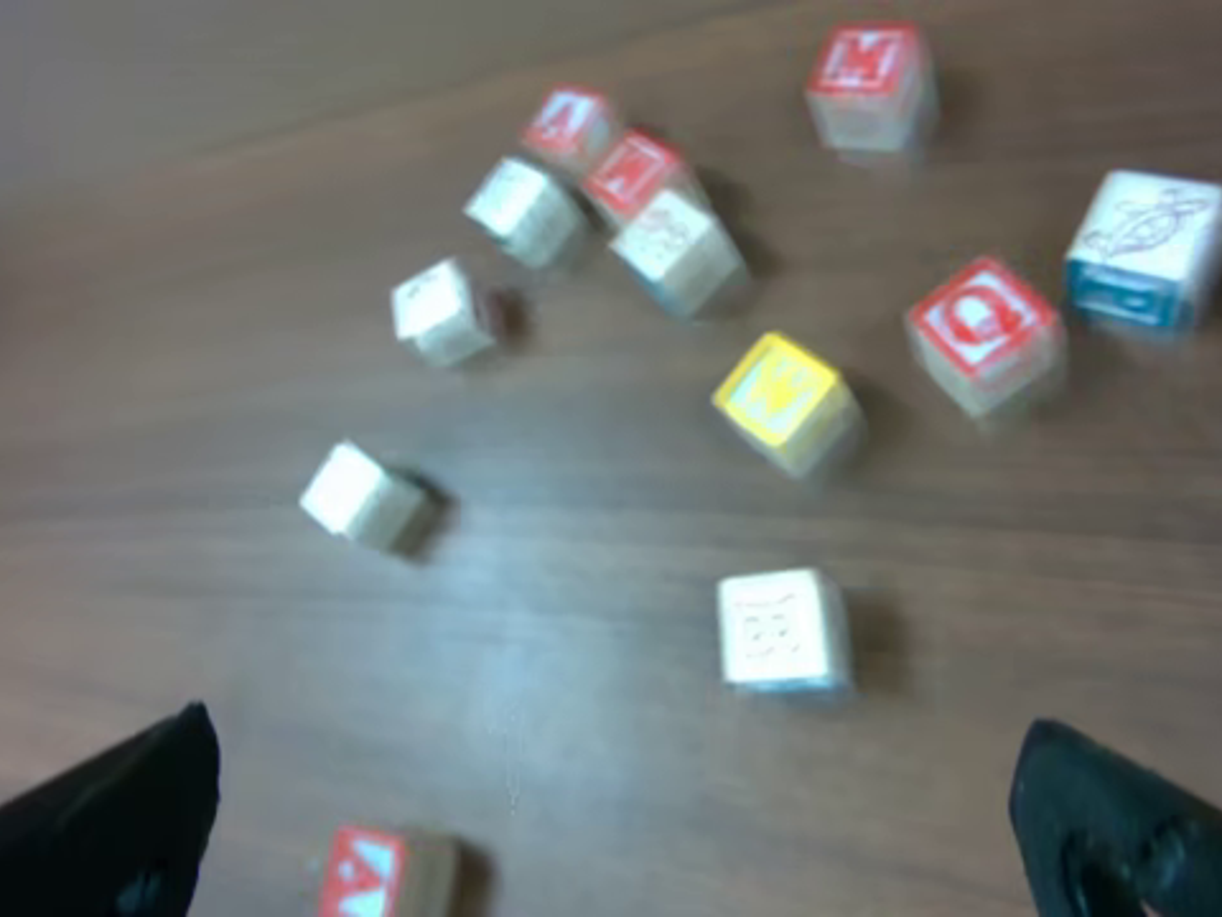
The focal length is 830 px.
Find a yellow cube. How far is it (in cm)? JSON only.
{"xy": [785, 398], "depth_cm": 25.5}
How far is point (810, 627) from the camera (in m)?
0.23
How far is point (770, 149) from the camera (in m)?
0.33
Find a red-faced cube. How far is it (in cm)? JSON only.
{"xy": [989, 332], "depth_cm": 23.6}
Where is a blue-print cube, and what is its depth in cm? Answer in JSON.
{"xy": [1146, 255], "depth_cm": 22.4}
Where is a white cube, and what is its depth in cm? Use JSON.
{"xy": [785, 627], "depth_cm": 23.0}
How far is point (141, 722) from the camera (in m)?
0.38
